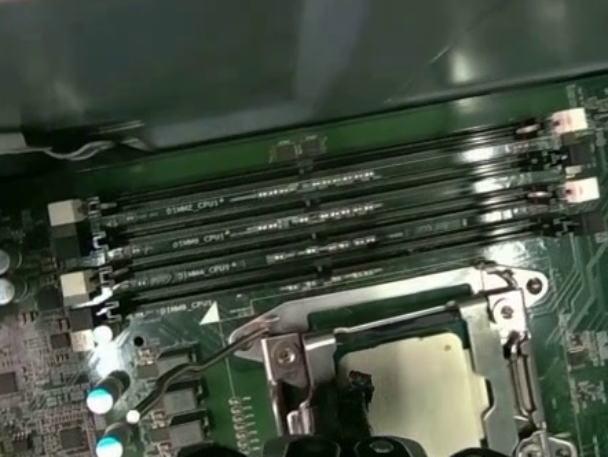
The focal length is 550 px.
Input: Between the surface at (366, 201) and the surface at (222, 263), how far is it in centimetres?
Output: 4.9 centimetres
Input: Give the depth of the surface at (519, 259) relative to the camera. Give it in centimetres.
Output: 17.6 centimetres
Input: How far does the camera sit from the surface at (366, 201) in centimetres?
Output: 17.2 centimetres
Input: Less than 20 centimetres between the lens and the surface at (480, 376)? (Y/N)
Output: Y
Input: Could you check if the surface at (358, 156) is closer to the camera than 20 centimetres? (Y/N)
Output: Y
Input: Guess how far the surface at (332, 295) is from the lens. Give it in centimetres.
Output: 17.4 centimetres
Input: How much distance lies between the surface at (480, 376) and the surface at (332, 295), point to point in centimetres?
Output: 5.2 centimetres
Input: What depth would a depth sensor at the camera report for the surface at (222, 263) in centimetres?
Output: 17.2 centimetres
